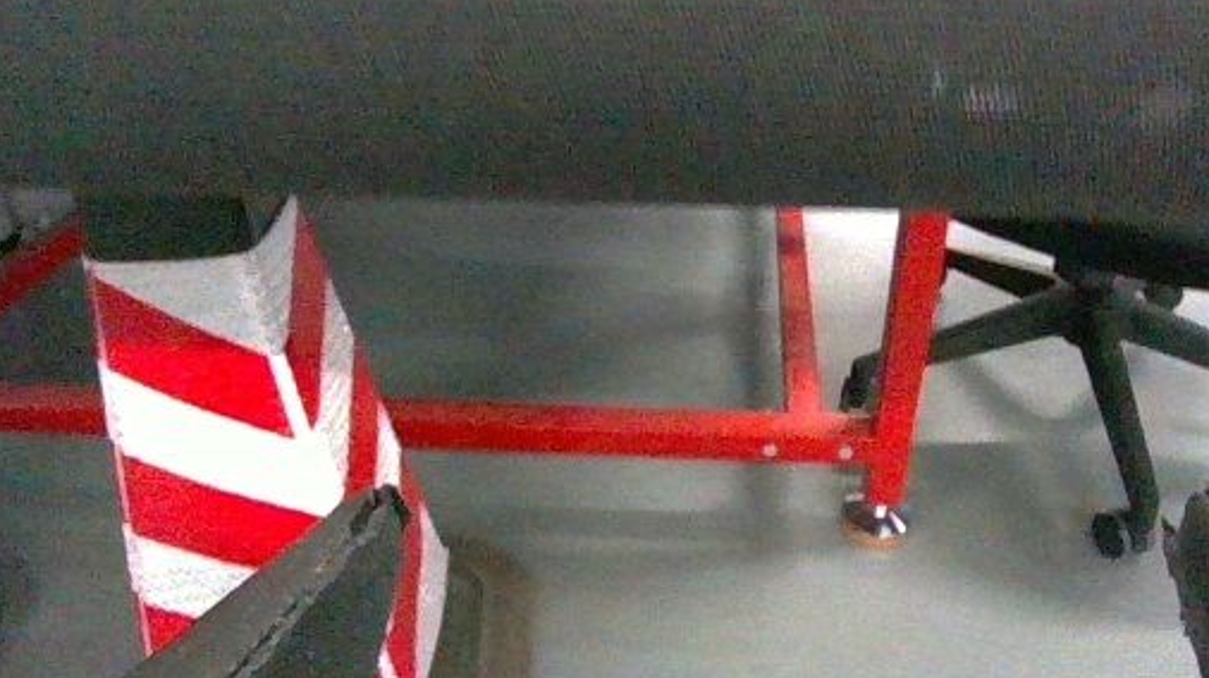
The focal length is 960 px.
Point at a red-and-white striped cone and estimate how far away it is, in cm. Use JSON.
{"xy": [244, 411], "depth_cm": 64.7}
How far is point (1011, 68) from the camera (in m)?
0.193
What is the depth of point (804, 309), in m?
1.279
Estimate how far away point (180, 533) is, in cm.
67.7
